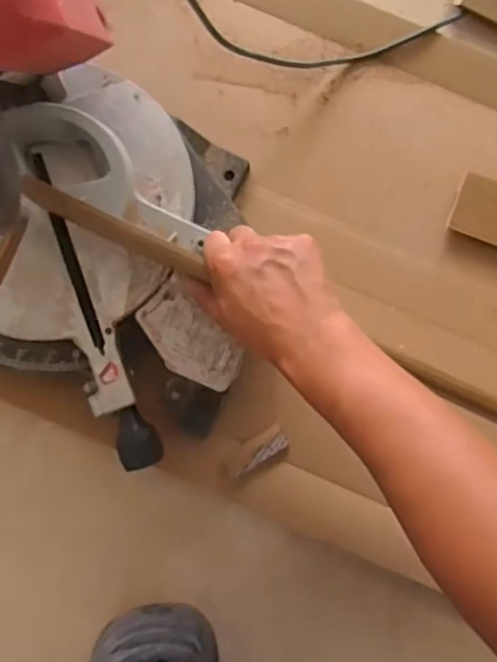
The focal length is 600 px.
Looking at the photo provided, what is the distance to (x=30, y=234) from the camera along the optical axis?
20.89 inches

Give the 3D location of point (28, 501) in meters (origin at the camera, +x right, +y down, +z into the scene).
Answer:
(-0.214, 0.163, 0.603)

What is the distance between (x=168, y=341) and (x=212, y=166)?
191 millimetres

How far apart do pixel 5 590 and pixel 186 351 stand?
297mm

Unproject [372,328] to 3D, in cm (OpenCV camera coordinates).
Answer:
(12.9, -0.5, 62.8)

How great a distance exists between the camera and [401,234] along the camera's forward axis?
0.626 metres

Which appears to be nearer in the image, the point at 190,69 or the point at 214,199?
the point at 214,199

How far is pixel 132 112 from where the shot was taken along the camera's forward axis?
1.755 feet

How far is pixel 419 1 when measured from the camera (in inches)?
24.28

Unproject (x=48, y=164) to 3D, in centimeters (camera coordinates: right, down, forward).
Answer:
(-18.2, -15.4, 53.7)

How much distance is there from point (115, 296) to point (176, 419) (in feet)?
0.457

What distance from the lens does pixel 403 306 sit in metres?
0.622

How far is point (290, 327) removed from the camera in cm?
41.9

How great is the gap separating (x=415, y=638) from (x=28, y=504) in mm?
397

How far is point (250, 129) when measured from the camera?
0.622 m

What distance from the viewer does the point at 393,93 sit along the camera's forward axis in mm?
627

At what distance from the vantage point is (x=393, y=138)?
0.628m

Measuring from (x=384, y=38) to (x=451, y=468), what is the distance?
476 mm

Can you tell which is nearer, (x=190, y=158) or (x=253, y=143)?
(x=190, y=158)

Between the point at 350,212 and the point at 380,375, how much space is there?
0.927 ft

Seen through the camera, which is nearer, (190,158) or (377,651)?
(190,158)
